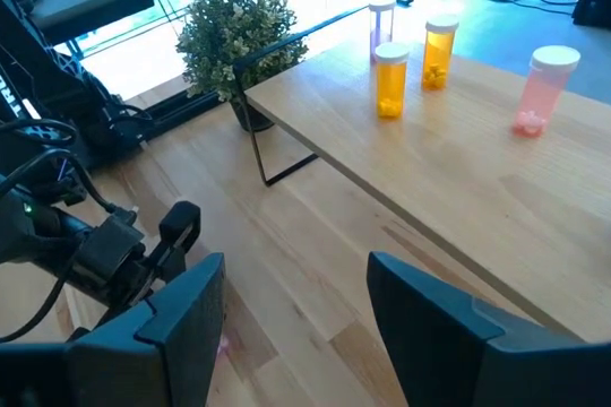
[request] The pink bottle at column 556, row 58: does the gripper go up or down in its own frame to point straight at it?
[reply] Up.
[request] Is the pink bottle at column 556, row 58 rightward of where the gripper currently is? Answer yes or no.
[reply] Yes.
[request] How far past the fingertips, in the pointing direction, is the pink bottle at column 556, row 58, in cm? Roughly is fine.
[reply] 17cm.
